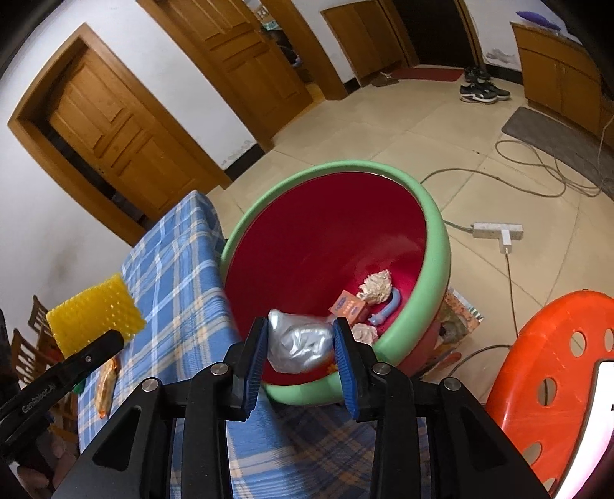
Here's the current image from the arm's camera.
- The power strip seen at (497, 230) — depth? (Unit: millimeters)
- ~544 mm.
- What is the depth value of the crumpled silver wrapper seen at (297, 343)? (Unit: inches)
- ~4.4 in.
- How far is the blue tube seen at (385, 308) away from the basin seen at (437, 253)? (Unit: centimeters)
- ~26.5 cm.
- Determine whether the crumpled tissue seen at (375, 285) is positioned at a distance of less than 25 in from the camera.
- Yep.
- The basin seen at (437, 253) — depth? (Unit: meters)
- ~0.126 m.
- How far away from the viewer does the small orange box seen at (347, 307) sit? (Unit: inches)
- ~15.0 in.
